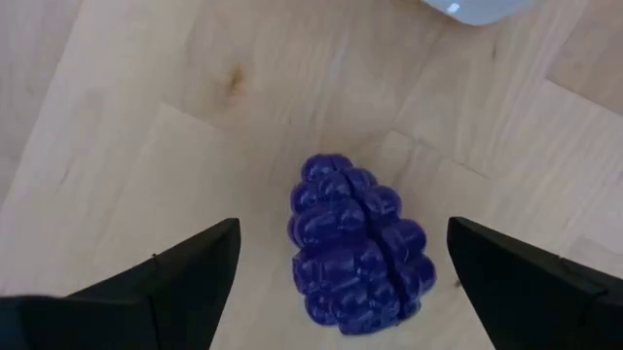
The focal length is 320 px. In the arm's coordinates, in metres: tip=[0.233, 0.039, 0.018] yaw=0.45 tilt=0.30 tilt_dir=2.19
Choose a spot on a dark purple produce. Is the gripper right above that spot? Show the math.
Dark purple produce: at (359, 244)
Spot straight below the gripper: (343, 229)
Offset right in the picture ≈ 0.005 m
Offset up in the picture ≈ -0.001 m
Picture right, in the arm's axes = (cos(yaw), sin(yaw)) = (cos(0.45), sin(0.45)) = (0.900, 0.435)
Picture up, in the arm's axes = (-sin(yaw), cos(yaw)) = (-0.435, 0.900)
Move = offset right * picture right + offset up * picture up = 0.005 * (0.900, 0.435) + (-0.001) * (-0.435, 0.900) = (0.005, 0.001) m
New position = tip + move = (0.233, 0.039) + (0.005, 0.001) = (0.238, 0.040) m
Distance to move = sqrt(0.005^2 + 0.001^2) = 0.005 m
Lined up (within 0.02 m)? 0.005 < 0.02, so yes
